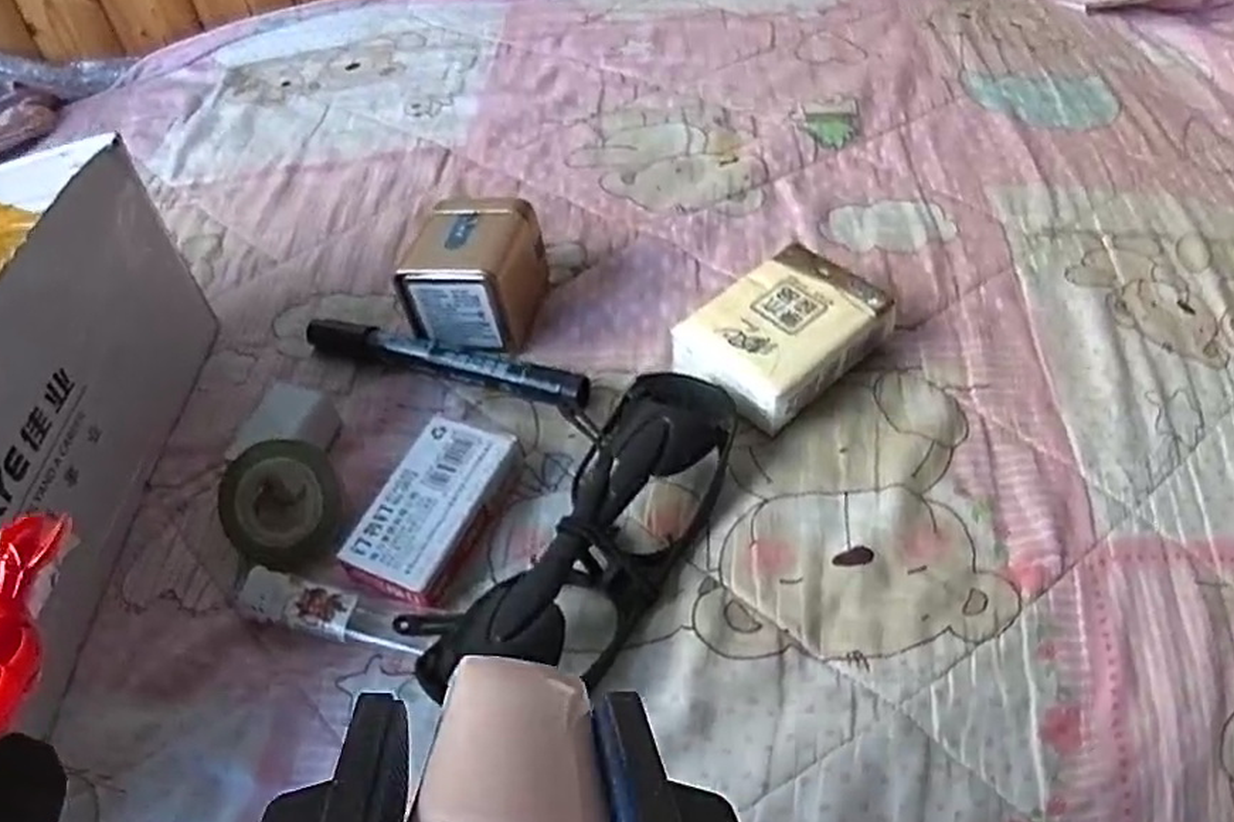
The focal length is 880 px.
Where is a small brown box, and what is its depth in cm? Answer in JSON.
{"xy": [472, 272], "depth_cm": 33.4}
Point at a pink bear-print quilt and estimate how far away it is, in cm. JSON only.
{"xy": [1094, 625], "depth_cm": 23.7}
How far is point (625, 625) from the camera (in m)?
0.275
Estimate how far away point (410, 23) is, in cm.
60.7
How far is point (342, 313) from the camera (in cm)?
40.7
